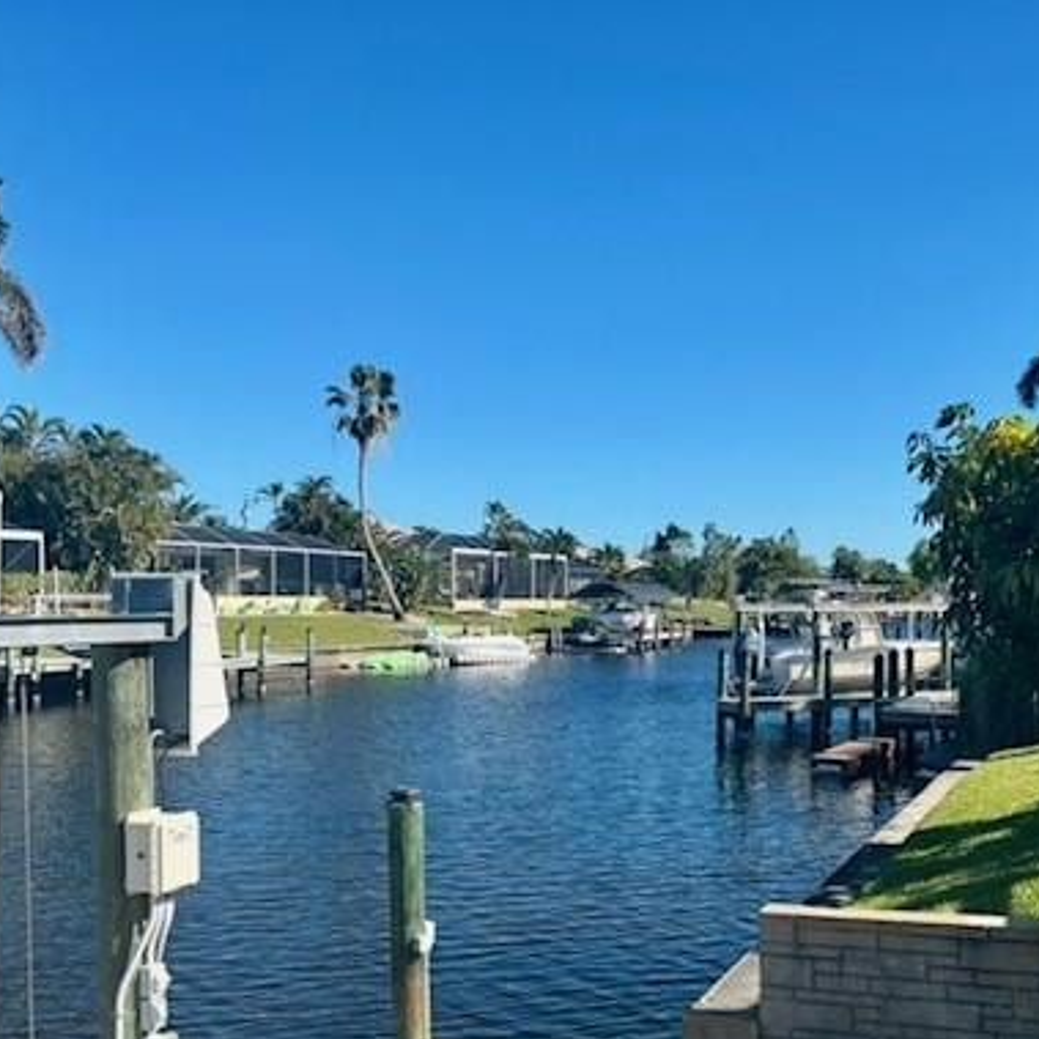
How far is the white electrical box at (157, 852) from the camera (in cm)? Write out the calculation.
Endpoints: (156, 806), (156, 899)
True size ~ 34.8 cm
Size in the image = 899 - 806 = 93 px
Focal length ~ 1370 px
Depth = focal length * true size / size in the image = 1370 * 34.8 / 93 = 512.6 cm
